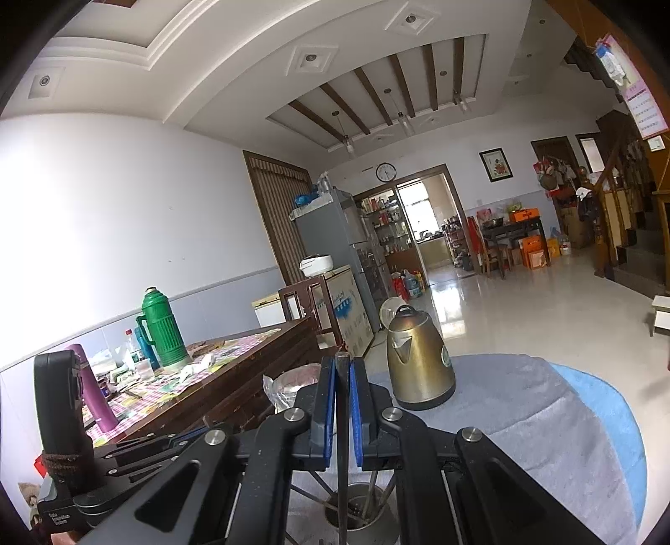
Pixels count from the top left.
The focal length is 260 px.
estimated 3D distance, the cup @ column 359, row 513 to the surface at column 380, row 81 (m): 3.48
depth diff the surface at column 256, row 217 - the cup @ column 359, row 513 (m): 2.37
the surface at column 380, row 81 z distance from camera (m): 2.23
the surface at column 516, row 268 to the surface at column 539, row 434 depth separation (m): 3.28
distance camera to the surface at column 407, row 85 (m): 2.38
depth of the surface at column 247, row 239 (m): 2.42
the surface at column 163, row 222 observed depth (m): 1.56
